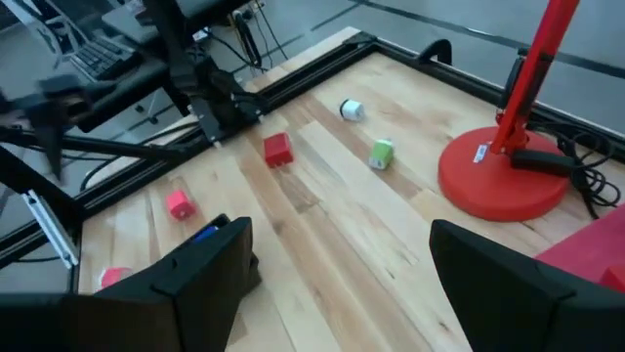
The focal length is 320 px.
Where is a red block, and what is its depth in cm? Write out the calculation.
Location: (278, 150)
Edges: (265, 152), (290, 147)
Size in the image = sqrt((290 - 265)**2 + (152 - 147)**2) = 25 px
Physical size ~ 4.6 cm
Distance = focal length * physical size / size in the image = 320 * 4.6 / 25 = 58.9 cm
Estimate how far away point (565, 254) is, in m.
0.283
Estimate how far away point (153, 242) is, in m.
0.531
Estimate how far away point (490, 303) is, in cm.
7.5
